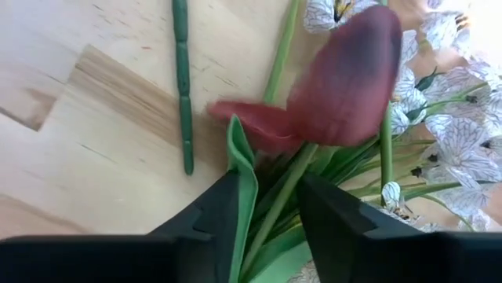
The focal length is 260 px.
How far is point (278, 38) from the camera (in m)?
0.116
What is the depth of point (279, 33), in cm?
11.6
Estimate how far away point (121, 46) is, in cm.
10.7
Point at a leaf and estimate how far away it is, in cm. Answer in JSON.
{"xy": [241, 156], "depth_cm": 10.3}
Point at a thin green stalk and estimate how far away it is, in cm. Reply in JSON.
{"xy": [300, 165], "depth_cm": 10.4}
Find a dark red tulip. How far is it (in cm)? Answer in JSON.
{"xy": [332, 116], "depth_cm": 8.6}
